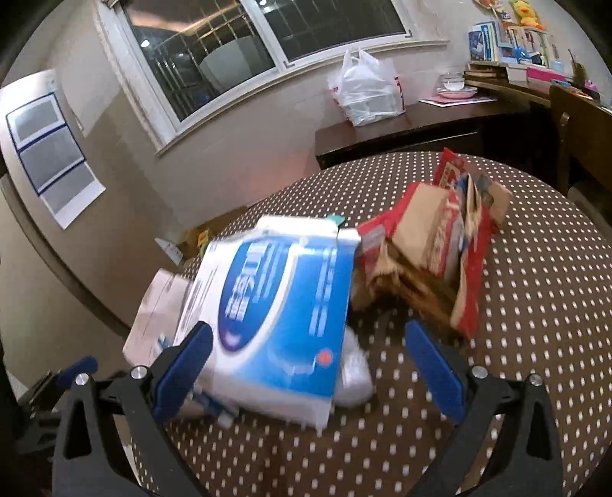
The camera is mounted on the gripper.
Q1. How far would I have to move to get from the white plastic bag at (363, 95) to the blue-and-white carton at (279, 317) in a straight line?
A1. 88.1 cm.

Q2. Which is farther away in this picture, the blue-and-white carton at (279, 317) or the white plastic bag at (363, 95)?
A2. The white plastic bag.

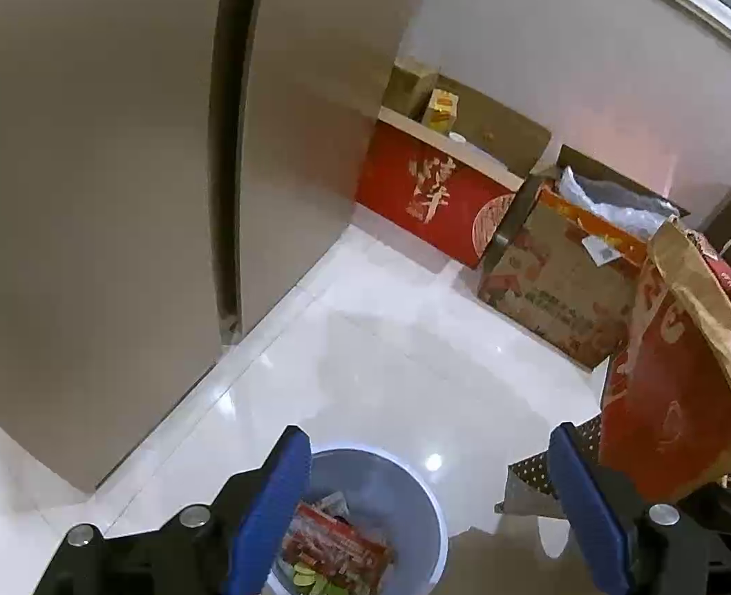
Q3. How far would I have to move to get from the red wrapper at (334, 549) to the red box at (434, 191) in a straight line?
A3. 89.6 cm.

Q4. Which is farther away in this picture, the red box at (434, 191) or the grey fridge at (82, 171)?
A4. The red box.

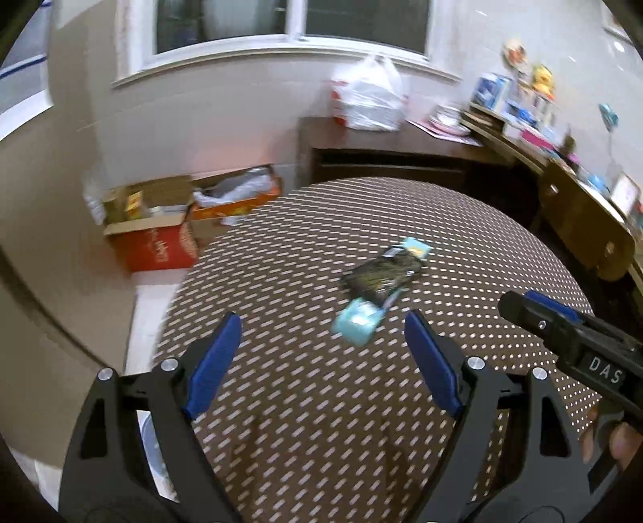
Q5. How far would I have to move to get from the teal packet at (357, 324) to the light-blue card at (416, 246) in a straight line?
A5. 13.3 cm.

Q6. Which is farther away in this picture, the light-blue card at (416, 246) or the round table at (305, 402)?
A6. The light-blue card.

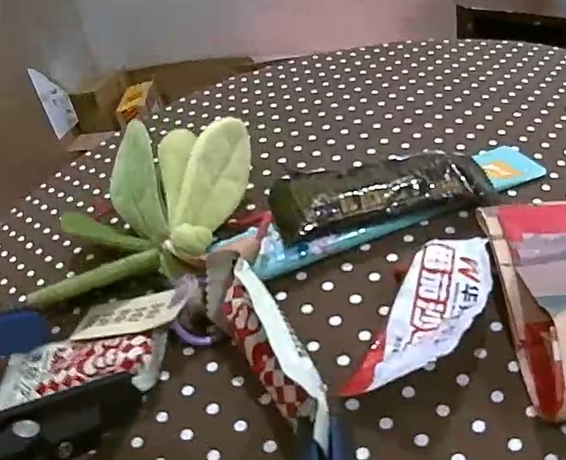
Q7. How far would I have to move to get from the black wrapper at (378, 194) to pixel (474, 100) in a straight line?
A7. 12.8 cm.

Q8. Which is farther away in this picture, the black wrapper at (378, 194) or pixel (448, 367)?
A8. The black wrapper at (378, 194).

